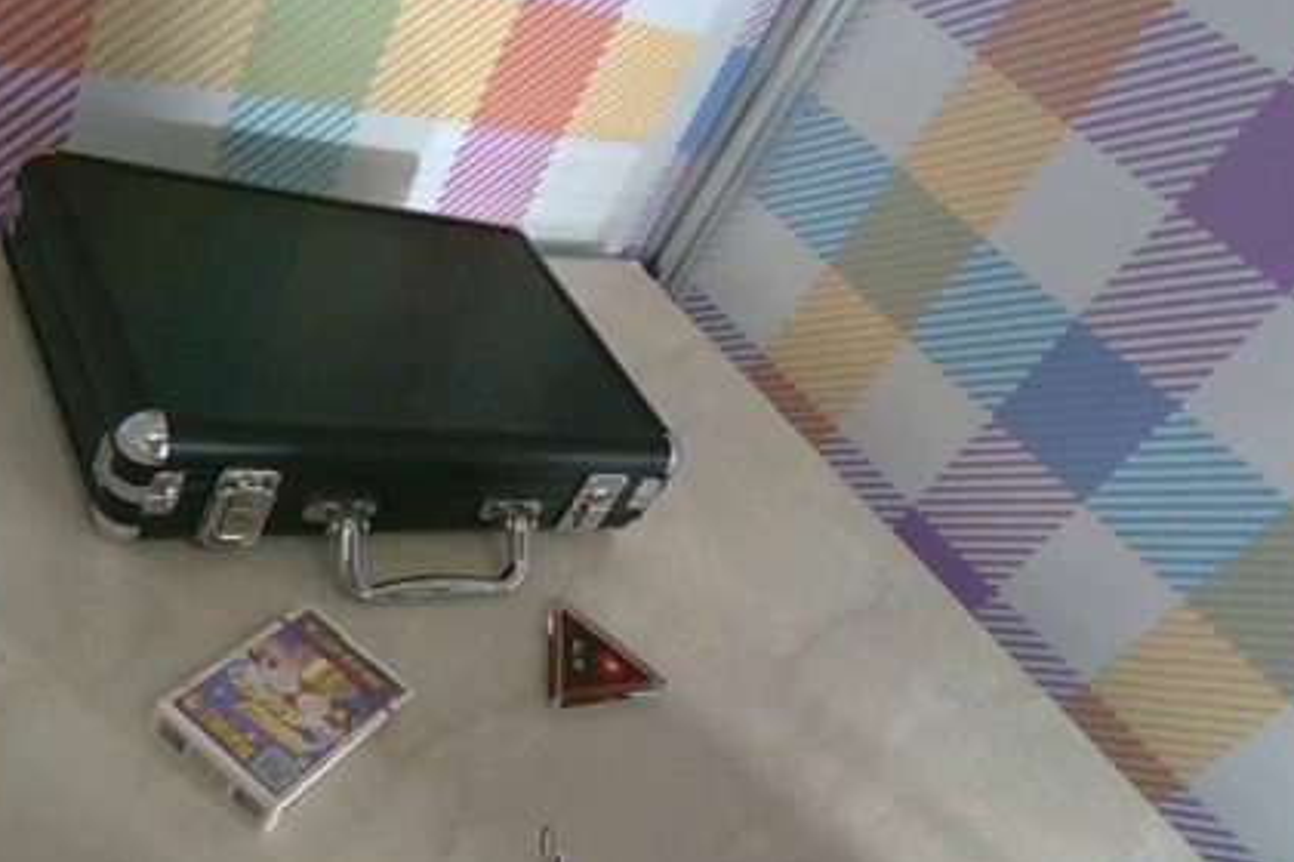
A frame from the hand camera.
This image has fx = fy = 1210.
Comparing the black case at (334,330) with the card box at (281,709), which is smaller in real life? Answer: the card box
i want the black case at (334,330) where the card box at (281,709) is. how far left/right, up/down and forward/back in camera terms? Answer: left by 0.1 inches, down by 6.5 inches and back by 4.2 inches
